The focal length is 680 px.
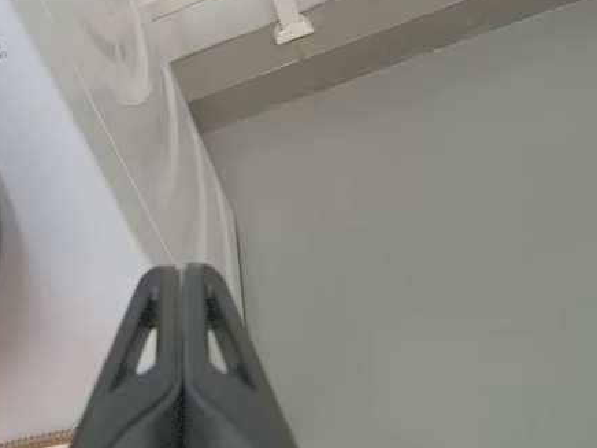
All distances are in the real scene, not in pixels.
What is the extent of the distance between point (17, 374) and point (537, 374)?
48.5cm

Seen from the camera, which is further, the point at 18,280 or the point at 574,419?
the point at 574,419

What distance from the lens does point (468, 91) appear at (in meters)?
1.164

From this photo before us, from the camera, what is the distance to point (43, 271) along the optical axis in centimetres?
49.8

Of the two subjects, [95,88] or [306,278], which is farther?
[306,278]

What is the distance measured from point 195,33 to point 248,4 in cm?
12.8

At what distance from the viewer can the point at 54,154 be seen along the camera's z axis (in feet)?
1.466

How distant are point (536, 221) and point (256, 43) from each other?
2.522 feet

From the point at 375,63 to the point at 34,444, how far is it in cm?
96.7

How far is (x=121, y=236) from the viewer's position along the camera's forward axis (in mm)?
491

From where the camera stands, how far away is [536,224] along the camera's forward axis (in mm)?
863

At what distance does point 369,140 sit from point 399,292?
1.224ft

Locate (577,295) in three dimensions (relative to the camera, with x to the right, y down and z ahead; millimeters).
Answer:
(278, 74, 757)

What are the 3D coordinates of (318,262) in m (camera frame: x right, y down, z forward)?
(0.021, 0.051, 0.918)

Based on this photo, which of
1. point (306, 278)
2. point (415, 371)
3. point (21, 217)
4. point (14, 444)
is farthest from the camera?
point (306, 278)

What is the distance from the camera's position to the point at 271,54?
1361mm

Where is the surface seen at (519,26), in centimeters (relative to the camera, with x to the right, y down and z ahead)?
(37.9, -34.8, 128.8)

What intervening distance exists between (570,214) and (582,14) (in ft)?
1.794

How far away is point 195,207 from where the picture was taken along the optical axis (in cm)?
74.4

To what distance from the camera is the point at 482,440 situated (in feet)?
2.115

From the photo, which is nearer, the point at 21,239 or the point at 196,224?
the point at 21,239

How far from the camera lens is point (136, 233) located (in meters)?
0.501

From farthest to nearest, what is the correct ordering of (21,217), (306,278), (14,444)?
(306,278) → (14,444) → (21,217)
